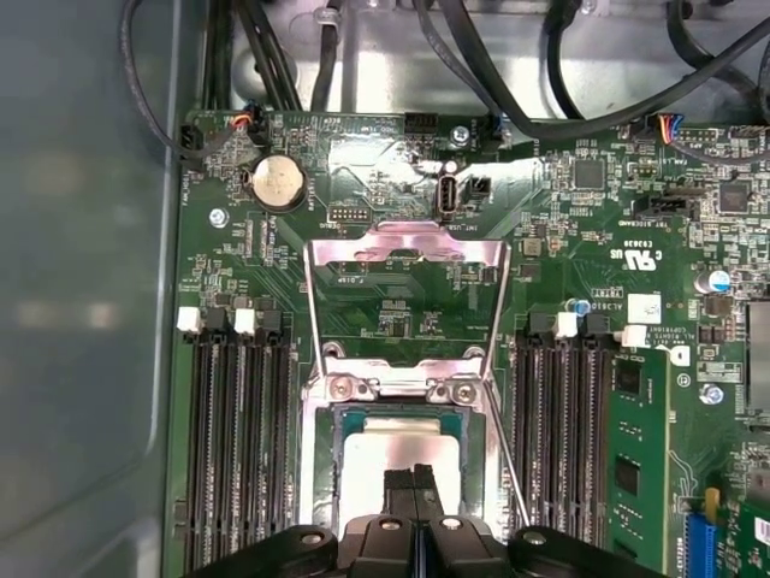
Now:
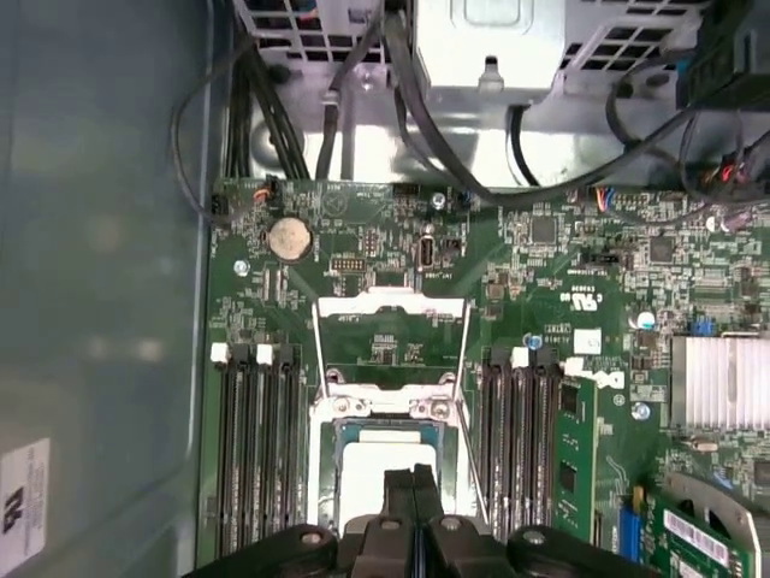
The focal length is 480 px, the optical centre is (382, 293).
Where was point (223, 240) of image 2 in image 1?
[196, 184]
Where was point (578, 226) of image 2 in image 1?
[631, 168]
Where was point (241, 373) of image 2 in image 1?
[217, 347]
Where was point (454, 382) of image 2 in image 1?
[482, 356]
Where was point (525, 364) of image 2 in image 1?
[572, 333]
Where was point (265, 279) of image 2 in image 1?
[247, 232]
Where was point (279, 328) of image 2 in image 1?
[265, 292]
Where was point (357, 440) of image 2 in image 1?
[362, 430]
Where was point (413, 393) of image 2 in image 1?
[431, 370]
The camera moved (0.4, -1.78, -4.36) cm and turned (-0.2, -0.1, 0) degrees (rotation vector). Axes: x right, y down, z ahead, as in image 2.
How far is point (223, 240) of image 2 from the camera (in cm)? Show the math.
Match in image 1: (196, 184)
Lens distortion: small
With the camera's turn undone = (196, 184) rotated by (0.2, 0.1, 0) degrees = (197, 182)
Shift in y = 182 − 240 = -58 px
Pixels from centre = 182 − 293 = -111 px
Depth = (focal length × move down − pixels from centre × move ahead) / shift = (480 × (-1.78) − (-111) × (-4.36)) / (-58) = (-854.4 − 483.96) / (-58) = -1338.36 / (-58) = 23.1 cm
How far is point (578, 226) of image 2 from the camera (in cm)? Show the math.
Match in image 1: (631, 168)
Lens distortion: small
With the camera's turn undone = (631, 168) rotated by (0.2, 0.1, 0) degrees = (632, 166)
Shift in y = 166 − 226 = -60 px
Pixels from centre = 166 − 293 = -127 px
Depth = (focal length × move down − pixels from centre × move ahead) / shift = (480 × (-1.78) − (-127) × (-4.36)) / (-60) = (-854.4 − 553.72) / (-60) = -1408.12 / (-60) = 23.5 cm
